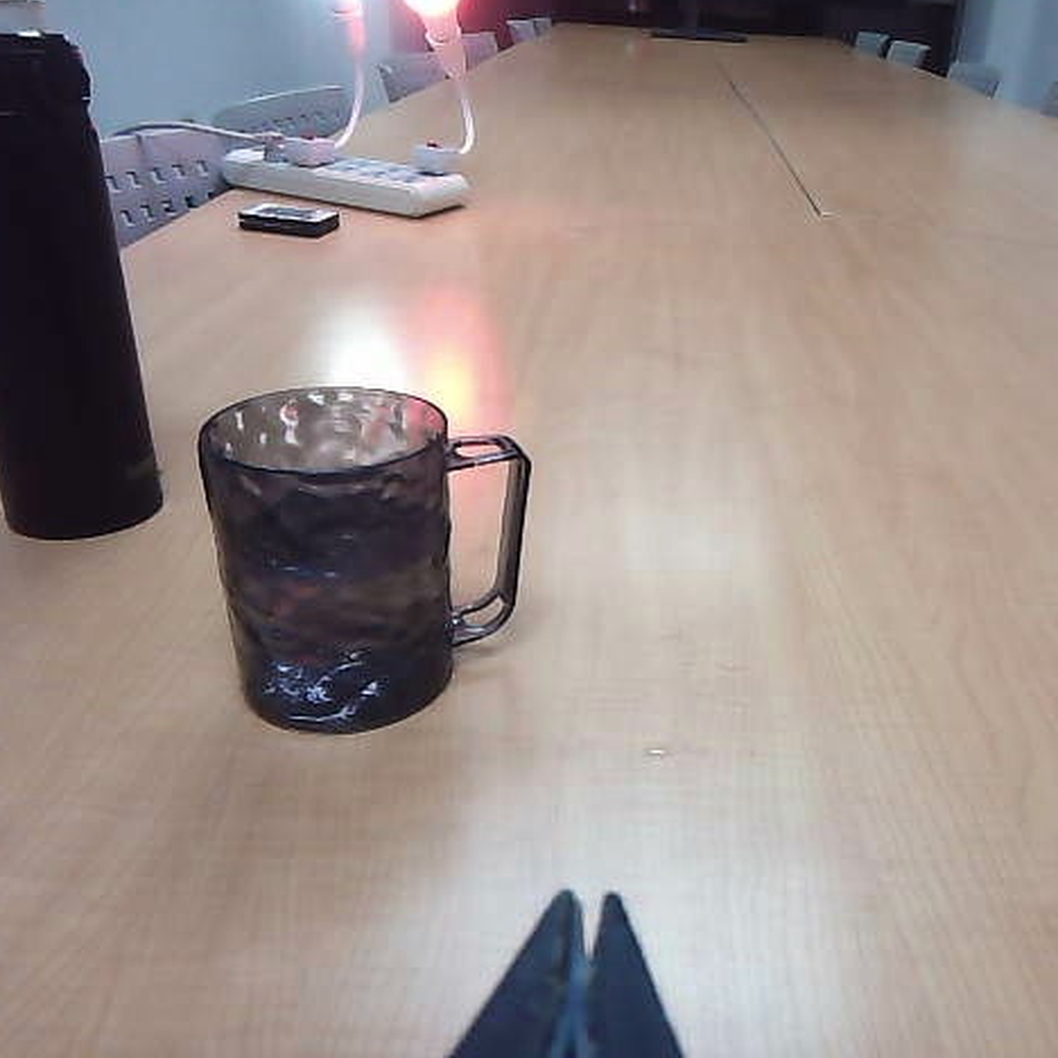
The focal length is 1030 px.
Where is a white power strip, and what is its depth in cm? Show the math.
Location: (356, 181)
Opposite edges: (225, 159), (464, 200)
Size in pixels = √((464 - 225)² + (200 - 159)²) = 242 px
Physical size ≈ 28.1 cm
Depth = focal length × physical size / size in pixels = 1030 × 28.1 / 242 = 119.6 cm
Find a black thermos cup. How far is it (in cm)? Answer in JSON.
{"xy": [23, 220], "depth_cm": 40.2}
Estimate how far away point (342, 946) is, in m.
0.270
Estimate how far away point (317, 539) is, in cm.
31.3
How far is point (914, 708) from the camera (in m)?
0.374
